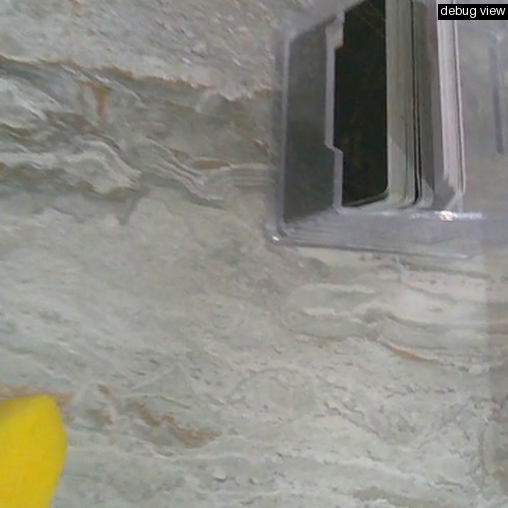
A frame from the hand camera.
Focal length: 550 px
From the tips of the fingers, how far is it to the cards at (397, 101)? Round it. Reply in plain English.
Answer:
The fingertips are 0.13 m from the cards at (397, 101).
